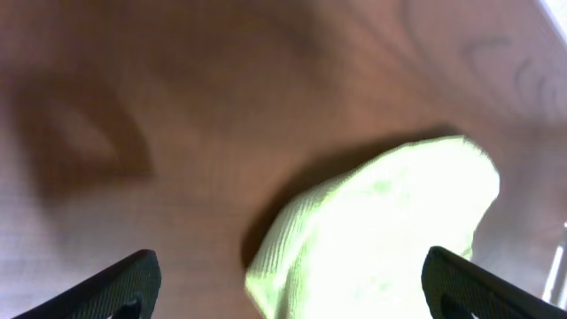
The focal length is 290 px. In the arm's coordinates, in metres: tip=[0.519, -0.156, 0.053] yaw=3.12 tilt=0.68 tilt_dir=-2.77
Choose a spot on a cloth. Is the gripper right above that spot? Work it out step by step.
Cloth: pixel (355, 231)
Spot straight below the gripper: (211, 208)
Gap right in the image ≈ 0.102 m
Gap up in the image ≈ -0.039 m
Image right, in the arm's axes = (cos(yaw), sin(yaw)) = (cos(3.12), sin(3.12)) = (-1.000, 0.022)
Image up, in the arm's axes = (-sin(yaw), cos(yaw)) = (-0.022, -1.000)
Move = gap right * image right + gap up * image up = 0.102 * (-1.000, 0.022) + (-0.039) * (-0.022, -1.000) = (-0.101, 0.041) m
Target = tip + move = (0.519, -0.156) + (-0.101, 0.041) = (0.418, -0.115) m
Distance to move = sqrt((-0.101)^2 + 0.041^2) = 0.109 m
Lined up (within 0.02 m)? 0.109 >= 0.02, so no
